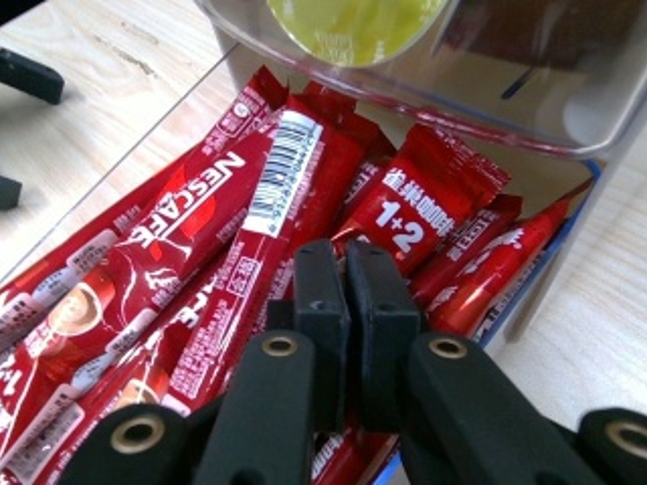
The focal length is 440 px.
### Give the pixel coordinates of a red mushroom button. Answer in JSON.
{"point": null}

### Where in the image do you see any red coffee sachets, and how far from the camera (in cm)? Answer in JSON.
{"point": [197, 261], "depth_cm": 12.3}

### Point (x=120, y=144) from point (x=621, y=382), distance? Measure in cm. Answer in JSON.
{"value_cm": 27.5}

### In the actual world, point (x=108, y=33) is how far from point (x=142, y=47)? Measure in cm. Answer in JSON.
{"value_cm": 4.8}

